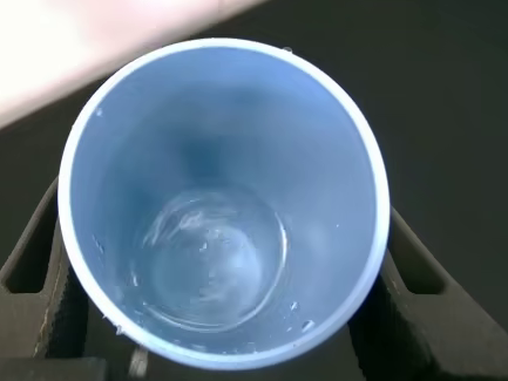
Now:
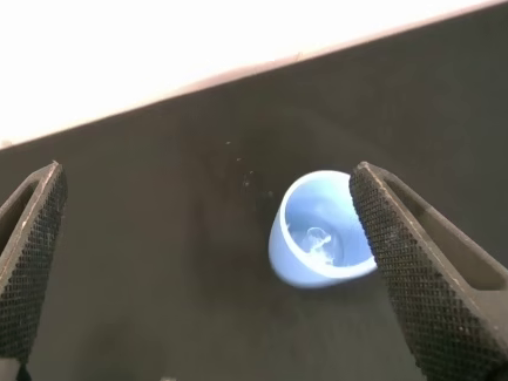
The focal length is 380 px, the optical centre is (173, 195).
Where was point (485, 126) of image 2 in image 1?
[402, 63]
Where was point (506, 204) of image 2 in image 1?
[430, 136]
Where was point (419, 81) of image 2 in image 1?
[336, 28]
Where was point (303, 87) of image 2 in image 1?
hidden
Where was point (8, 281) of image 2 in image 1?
on the gripper
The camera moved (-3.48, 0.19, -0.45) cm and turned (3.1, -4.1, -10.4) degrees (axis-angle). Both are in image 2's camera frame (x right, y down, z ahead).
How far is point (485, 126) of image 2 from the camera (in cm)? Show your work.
In image 1: (402, 63)
Lens distortion: small
With the camera's turn undone = (402, 63) rotated by (-3.1, 4.1, 10.4) degrees = (456, 127)
Shift in x = 456 - 485 = -29 px
Pixels from centre = 456 - 173 = 283 px
Depth = (focal length × move right - pixels from centre × move ahead) / shift = (380 × (-3.48) - 283 × (-0.45)) / (-29) = (-1322.4 - (-127.35)) / (-29) = -1195.05 / (-29) = 41.2 cm
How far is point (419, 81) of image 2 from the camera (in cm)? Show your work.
In image 1: (336, 28)
Lens distortion: small
With the camera's turn undone = (336, 28) rotated by (-3.1, 4.1, 10.4) degrees = (392, 81)
Shift in x = 392 - 419 = -27 px
Pixels from centre = 392 - 173 = 219 px
Depth = (focal length × move right - pixels from centre × move ahead) / shift = (380 × (-3.48) - 219 × (-0.45)) / (-27) = (-1322.4 - (-98.55)) / (-27) = -1223.85 / (-27) = 45.3 cm
